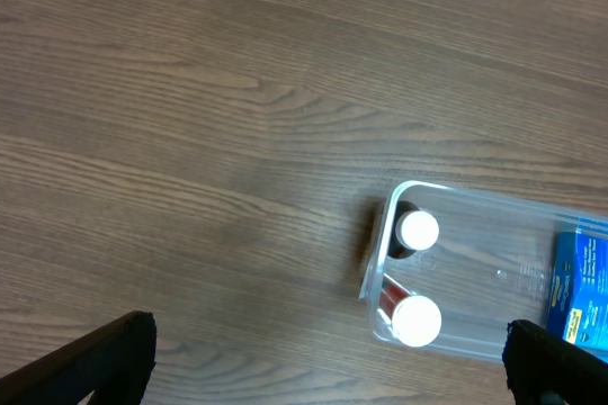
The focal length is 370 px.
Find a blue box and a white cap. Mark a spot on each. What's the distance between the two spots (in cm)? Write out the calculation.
Blue box: pixel (593, 311), depth ≈ 36.2 cm
White cap: pixel (416, 313), depth ≈ 24.6 cm
Gap across the image ≈ 20.9 cm
Depth gap = 36.2 - 24.6 = 11.6 cm
Total distance = sqrt(gap across the image^2 + depth gap^2) = sqrt(20.9^2 + 11.6^2) = 23.9 cm
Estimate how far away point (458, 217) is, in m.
0.398
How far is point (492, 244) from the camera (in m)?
0.399
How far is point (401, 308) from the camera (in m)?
0.246
